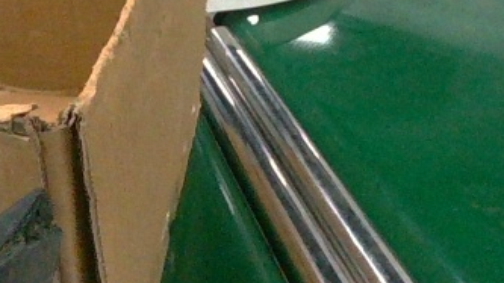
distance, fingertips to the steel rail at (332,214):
34 cm
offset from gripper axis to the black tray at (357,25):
Not visible
